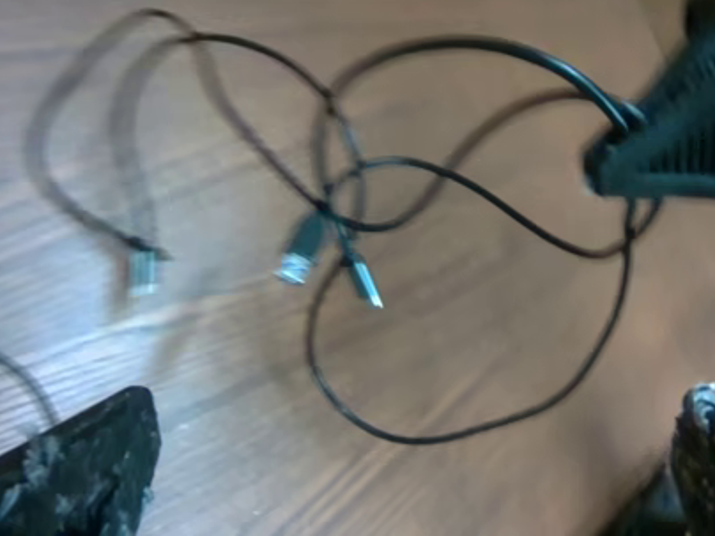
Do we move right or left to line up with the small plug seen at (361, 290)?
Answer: left
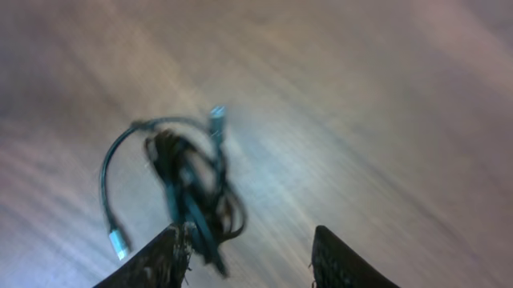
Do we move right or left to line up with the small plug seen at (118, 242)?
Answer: left
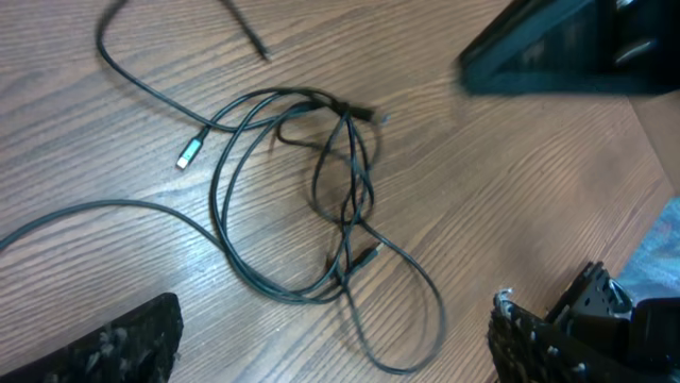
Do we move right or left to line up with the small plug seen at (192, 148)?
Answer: left
